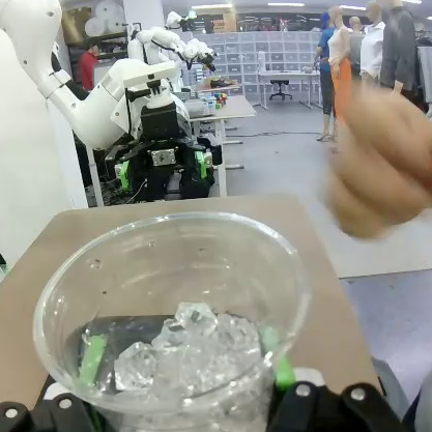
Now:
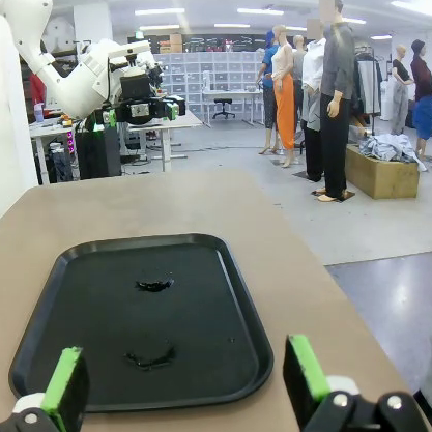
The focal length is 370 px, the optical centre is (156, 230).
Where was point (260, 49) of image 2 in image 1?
[315, 28]
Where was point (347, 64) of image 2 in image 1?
[408, 53]
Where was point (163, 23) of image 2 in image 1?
[215, 2]
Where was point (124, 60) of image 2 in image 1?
[146, 87]
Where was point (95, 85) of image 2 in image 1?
[114, 116]
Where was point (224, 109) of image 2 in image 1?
[280, 90]
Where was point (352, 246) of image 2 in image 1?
[411, 252]
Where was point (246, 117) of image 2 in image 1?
[303, 99]
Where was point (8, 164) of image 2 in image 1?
[48, 163]
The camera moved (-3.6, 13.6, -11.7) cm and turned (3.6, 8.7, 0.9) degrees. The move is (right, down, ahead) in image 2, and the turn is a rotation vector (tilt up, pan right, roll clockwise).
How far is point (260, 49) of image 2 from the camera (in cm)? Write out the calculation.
Same point in image 1: (315, 28)
Lens distortion: too large to triangulate
Estimated depth: about 547.6 cm
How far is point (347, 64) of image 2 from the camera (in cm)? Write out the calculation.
Same point in image 1: (408, 53)
Lens distortion: too large to triangulate
Estimated depth: about 254.7 cm
